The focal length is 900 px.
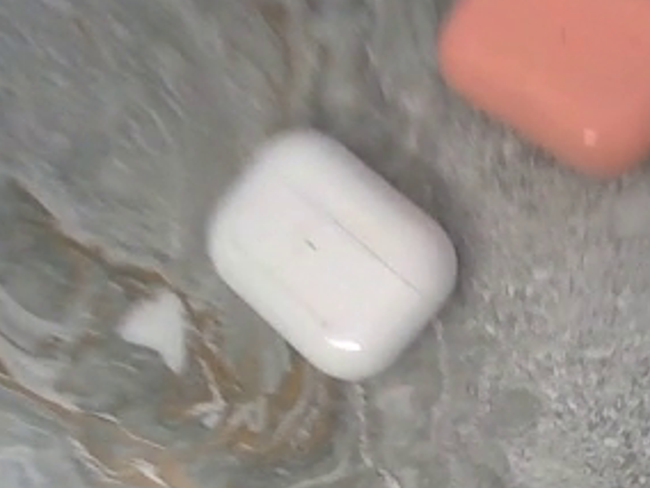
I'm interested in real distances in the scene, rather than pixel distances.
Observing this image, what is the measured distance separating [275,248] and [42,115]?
0.323ft

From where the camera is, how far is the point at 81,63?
0.887 feet

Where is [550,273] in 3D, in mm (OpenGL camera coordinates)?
(54, -7, -210)

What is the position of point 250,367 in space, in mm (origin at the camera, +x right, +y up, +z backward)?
(-18, -32, -233)

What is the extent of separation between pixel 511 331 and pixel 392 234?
37 mm

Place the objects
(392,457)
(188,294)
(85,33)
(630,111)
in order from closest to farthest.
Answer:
(630,111) → (392,457) → (188,294) → (85,33)

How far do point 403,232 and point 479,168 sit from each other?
3.1 centimetres

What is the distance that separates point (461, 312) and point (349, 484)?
50 mm

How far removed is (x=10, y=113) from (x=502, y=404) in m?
0.168

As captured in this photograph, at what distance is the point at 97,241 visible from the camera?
0.257m

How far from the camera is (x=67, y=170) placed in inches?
10.42

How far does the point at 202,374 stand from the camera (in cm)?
23.8

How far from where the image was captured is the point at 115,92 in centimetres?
26.4

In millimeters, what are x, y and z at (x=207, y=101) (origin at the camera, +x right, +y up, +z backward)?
(-32, 39, -253)

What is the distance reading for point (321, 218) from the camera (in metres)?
0.210

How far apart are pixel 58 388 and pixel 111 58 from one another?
9.4 cm

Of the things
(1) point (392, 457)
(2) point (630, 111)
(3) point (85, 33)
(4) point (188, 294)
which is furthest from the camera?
(3) point (85, 33)

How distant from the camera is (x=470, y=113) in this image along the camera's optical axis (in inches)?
8.84

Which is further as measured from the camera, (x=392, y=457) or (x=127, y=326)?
(x=127, y=326)

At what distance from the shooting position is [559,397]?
203mm

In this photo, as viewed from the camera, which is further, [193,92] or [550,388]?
[193,92]

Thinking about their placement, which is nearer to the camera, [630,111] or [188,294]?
[630,111]

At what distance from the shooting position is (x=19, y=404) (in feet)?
0.838
